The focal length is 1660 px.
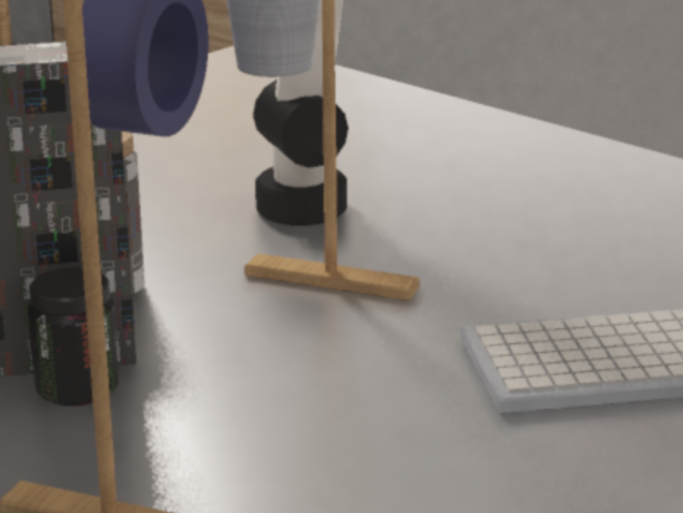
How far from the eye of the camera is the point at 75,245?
1316mm

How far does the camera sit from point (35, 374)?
1.304 m

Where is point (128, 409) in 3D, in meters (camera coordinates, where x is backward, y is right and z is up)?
(-1.299, -0.167, -0.120)

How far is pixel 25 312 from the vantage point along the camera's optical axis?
4.367 feet

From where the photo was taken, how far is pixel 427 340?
140.4cm

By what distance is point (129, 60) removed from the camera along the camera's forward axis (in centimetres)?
109.1

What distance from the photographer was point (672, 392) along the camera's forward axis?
1.304 meters

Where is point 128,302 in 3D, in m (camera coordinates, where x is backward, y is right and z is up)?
(-1.345, -0.173, -0.037)

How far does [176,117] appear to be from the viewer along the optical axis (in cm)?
115.9

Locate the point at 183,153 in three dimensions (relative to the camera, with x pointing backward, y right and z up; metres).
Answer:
(-1.824, -0.173, 0.114)

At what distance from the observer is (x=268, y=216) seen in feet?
5.377

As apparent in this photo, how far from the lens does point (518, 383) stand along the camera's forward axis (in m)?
1.298
